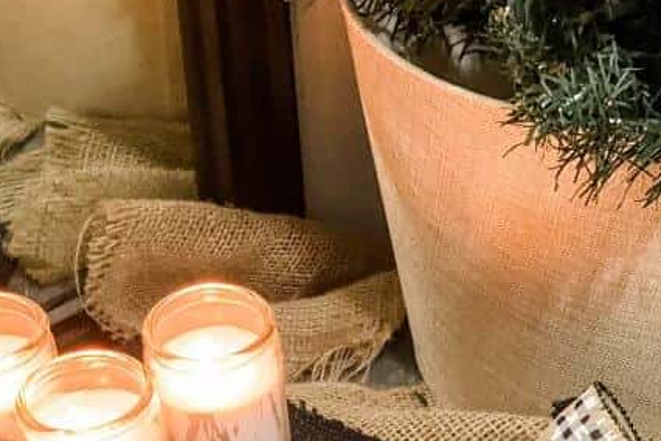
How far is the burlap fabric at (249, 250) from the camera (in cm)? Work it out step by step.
Edge pixels: (78, 246), (403, 325)
True span ≈ 19.7 cm
Span in pixels = √((403 − 78)² + (325 − 246)²) = 334 px
Focal length ≈ 1660 px
Distance = focal length × true span / span in pixels = 1660 × 19.7 / 334 = 97.9 cm
